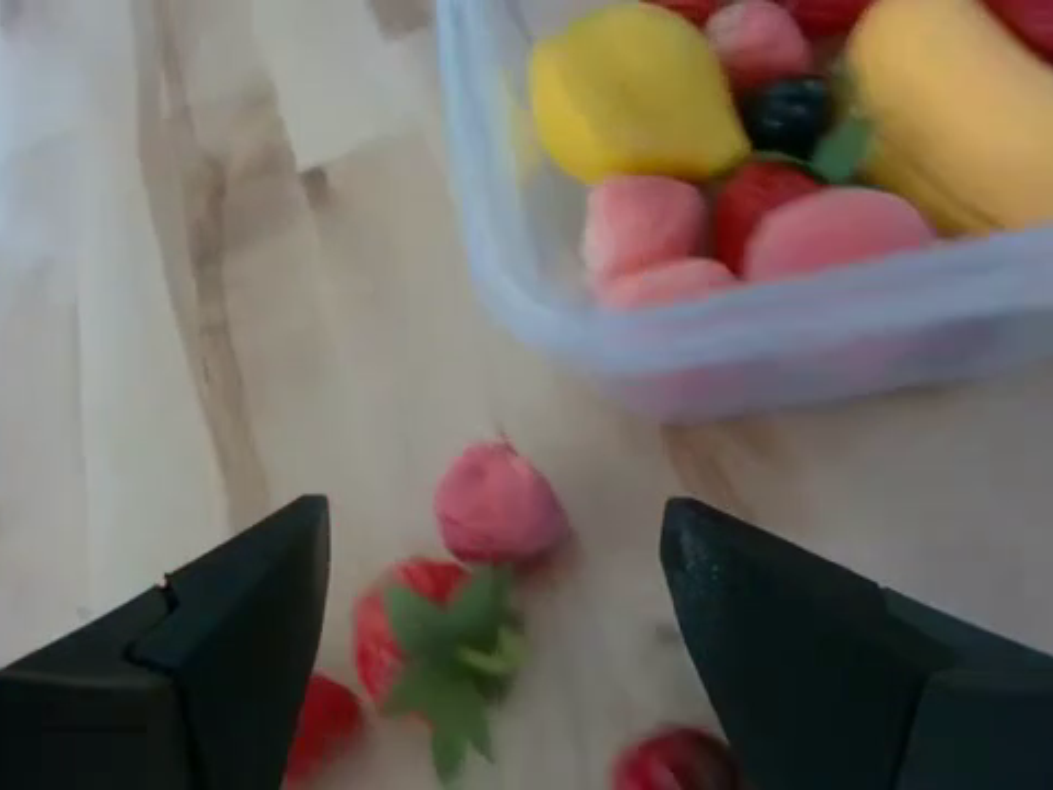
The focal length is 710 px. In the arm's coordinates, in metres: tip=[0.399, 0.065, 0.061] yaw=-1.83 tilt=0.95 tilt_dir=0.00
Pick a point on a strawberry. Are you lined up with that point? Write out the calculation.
Strawberry: at (431, 646)
Where the gripper would land if lowered vertically: (568, 614)
Offset right in the picture ≈ -0.022 m
Offset up in the picture ≈ -0.010 m
Picture right, in the arm's axes = (cos(yaw), sin(yaw)) = (cos(-1.83), sin(-1.83)) = (-0.256, -0.967)
Picture up, in the arm's axes = (-sin(yaw), cos(yaw)) = (0.967, -0.256)
Move = offset right * picture right + offset up * picture up = -0.022 * (-0.256, -0.967) + (-0.010) * (0.967, -0.256) = (-0.004, 0.024) m
Target = tip + move = (0.399, 0.065) + (-0.004, 0.024) = (0.395, 0.089) m
Length of the move = sqrt((-0.004)^2 + 0.024^2) = 0.024 m
Lined up (within 0.02 m)? 0.024 >= 0.02, so no
